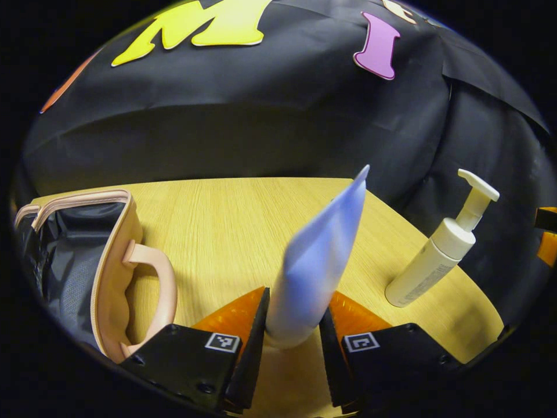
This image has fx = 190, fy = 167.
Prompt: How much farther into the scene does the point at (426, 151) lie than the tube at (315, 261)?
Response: 41.3 cm.

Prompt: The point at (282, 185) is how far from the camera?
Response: 38.1 cm.

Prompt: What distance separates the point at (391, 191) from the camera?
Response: 55.1 cm.

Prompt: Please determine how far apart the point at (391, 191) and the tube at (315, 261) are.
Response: 62.0 cm.

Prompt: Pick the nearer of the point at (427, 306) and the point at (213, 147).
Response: The point at (427, 306).

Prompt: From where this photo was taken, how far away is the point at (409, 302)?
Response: 15.2 cm.

